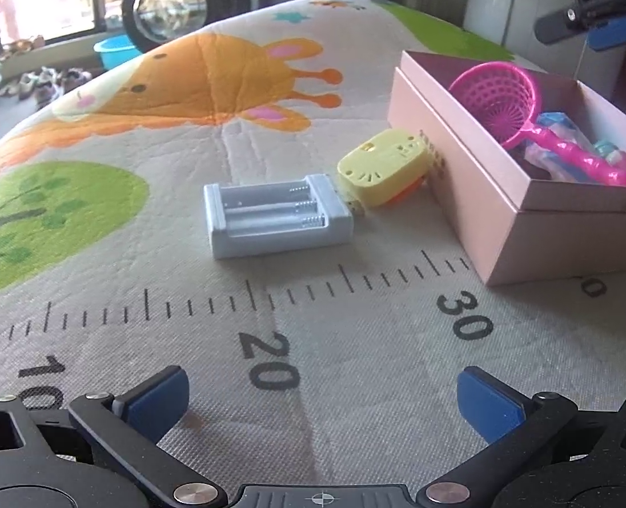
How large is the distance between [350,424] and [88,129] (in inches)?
12.44

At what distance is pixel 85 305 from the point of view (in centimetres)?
18.8

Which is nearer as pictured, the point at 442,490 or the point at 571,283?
the point at 442,490

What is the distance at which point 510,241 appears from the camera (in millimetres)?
200

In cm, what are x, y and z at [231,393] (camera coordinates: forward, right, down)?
(16.4, -3.3, 5.6)

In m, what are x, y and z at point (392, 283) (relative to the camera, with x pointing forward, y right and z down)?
(0.217, 0.041, 0.015)

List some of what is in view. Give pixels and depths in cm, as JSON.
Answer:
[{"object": "scoop", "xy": [502, 100], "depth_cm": 27.3}, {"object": "box", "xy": [577, 226], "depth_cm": 19.9}, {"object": "mat", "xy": [148, 323], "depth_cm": 18.5}, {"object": "charger", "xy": [277, 214], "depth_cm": 23.2}]

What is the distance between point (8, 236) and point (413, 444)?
10.15 inches

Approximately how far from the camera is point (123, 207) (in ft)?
0.810

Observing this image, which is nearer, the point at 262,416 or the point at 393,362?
the point at 262,416

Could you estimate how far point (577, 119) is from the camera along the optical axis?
35.3cm

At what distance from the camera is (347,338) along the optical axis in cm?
19.0

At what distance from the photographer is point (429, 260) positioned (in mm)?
232

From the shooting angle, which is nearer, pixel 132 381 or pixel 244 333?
pixel 132 381

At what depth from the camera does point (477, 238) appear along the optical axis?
0.223 meters

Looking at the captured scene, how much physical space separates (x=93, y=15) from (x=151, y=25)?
0.840 meters

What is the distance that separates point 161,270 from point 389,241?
12.6 cm

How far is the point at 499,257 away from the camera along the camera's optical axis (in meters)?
0.207
